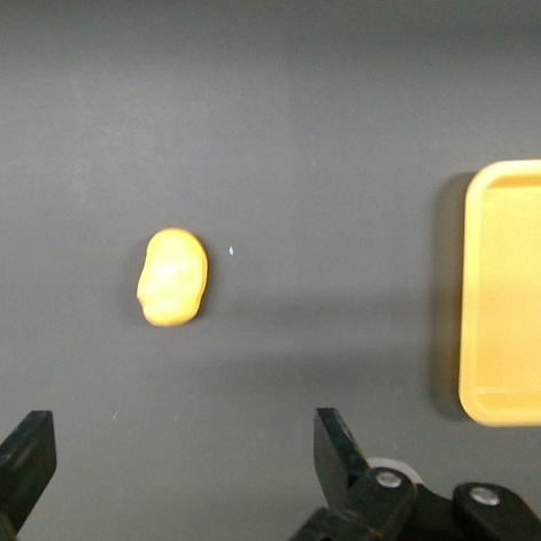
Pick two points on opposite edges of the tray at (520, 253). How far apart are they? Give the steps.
True size ≈ 26.5 cm
Opposite edges: (518, 161), (518, 424)
Apparent size = 424 − 161 = 263 px
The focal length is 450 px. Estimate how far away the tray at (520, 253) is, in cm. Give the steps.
Depth = focal length × true size ÷ apparent size = 450 × 26.5 ÷ 263 = 45.3 cm
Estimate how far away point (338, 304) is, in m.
0.47
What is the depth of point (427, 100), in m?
0.44
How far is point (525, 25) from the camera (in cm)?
42.8
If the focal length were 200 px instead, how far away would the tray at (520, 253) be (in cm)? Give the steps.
Depth = focal length × true size ÷ apparent size = 200 × 26.5 ÷ 263 = 20.2 cm
